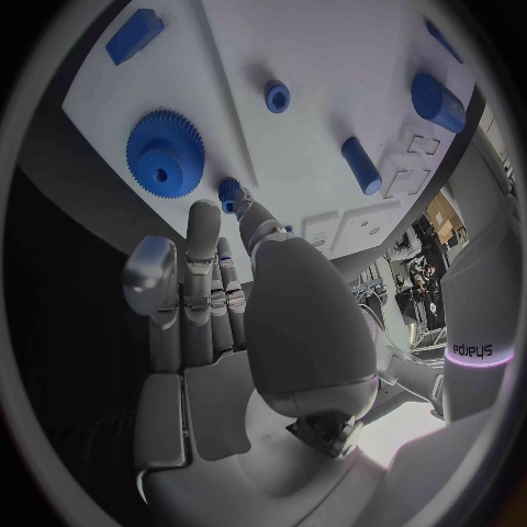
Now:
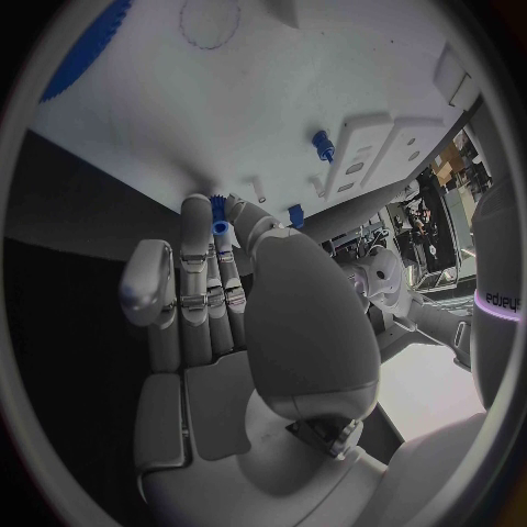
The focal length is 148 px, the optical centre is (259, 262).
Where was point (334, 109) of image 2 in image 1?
[293, 216]
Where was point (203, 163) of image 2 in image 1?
[222, 237]
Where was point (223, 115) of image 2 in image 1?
[233, 221]
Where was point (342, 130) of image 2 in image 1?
[301, 224]
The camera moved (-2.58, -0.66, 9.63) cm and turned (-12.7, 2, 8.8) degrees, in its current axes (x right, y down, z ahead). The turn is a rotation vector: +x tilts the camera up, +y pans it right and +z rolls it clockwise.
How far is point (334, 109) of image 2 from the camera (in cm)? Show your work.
Match in image 1: (293, 216)
Lens distortion: too large to triangulate
Depth ≈ 7.5 cm
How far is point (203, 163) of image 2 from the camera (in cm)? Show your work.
Match in image 1: (222, 237)
Lens distortion: too large to triangulate
Depth ≈ 8.8 cm
